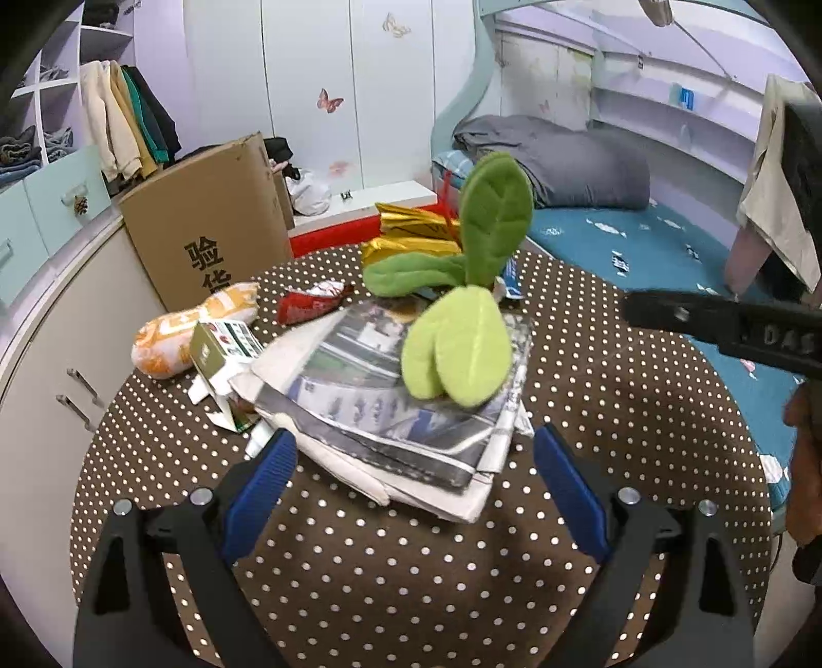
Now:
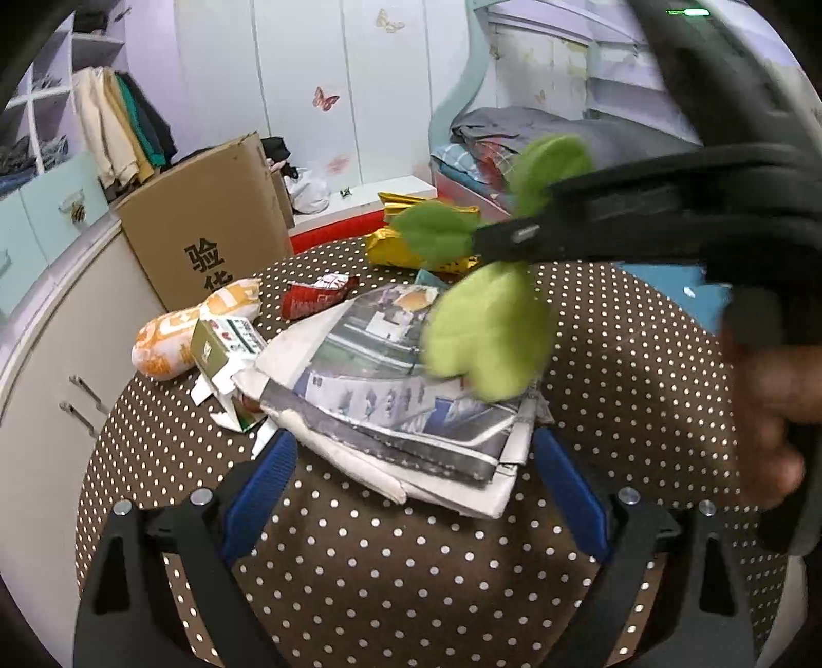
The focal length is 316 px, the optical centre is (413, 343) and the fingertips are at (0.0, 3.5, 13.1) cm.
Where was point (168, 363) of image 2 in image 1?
[167, 362]
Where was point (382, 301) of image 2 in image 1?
[374, 312]
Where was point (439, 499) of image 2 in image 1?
[420, 502]
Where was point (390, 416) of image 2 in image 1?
[377, 423]
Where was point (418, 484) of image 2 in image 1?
[401, 488]
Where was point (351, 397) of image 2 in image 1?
[340, 403]
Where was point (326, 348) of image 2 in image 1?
[319, 356]
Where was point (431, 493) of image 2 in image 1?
[413, 497]
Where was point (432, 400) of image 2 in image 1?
[416, 409]
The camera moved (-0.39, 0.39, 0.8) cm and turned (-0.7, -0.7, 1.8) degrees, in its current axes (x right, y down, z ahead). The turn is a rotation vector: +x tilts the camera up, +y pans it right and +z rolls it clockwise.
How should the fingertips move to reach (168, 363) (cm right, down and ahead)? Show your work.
Same point in image 1: (167, 362)
Lens distortion: too large to triangulate
Estimated depth ≈ 19.0 cm
Right of the camera ≈ -18.9 cm
Down from the camera ≈ 1.5 cm
From the fingertips = (right, down, depth) - fingertips = (-18.9, 1.5, 19.0) - (0.0, 3.5, 13.1) = (-18.9, -2.0, 5.9) cm
Would the fingertips close on that exact spot? no
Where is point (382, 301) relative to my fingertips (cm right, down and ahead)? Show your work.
Same point in image 1: (374, 312)
Lens distortion: small
With the camera's turn undone = (374, 312) rotated by (0.7, 0.7, -1.8) degrees = (377, 309)
Disparity in y = 309 - 301 = 8 px, too small to triangulate
Estimated depth ≈ 17.4 cm
Right of the camera = (x - centre x) * depth / focal length = (382 - 413) * 17.4 / 316 = -1.7 cm
Down from the camera = (y - centre y) * depth / focal length = (301 - 343) * 17.4 / 316 = -2.3 cm
From the fingertips = (right, down, depth) - fingertips = (-1.7, -2.3, 17.4) - (0.0, 3.5, 13.1) = (-1.7, -5.8, 4.3) cm
Would the fingertips close on that exact spot? no
